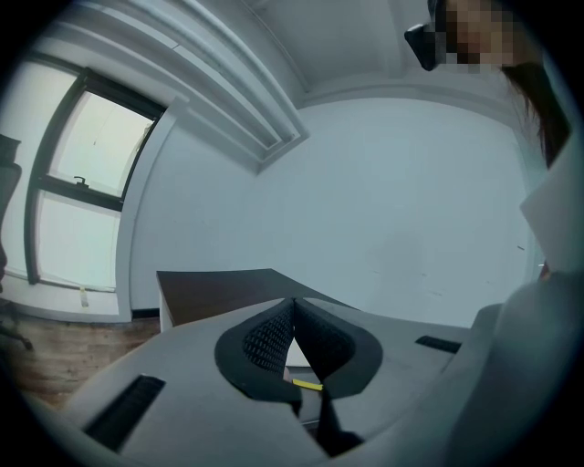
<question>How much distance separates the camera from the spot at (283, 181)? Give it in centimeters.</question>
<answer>127.4 cm, roughly.</answer>
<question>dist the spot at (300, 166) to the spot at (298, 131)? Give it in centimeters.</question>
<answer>Approximately 38.0 cm.</answer>
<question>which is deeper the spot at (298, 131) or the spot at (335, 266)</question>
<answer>I'd go with the spot at (298, 131).</answer>
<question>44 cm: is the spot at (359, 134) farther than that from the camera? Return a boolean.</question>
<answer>True</answer>
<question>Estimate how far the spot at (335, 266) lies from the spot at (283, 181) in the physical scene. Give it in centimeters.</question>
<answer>Approximately 90.2 cm.</answer>
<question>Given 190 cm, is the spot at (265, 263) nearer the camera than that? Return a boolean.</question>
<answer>True</answer>
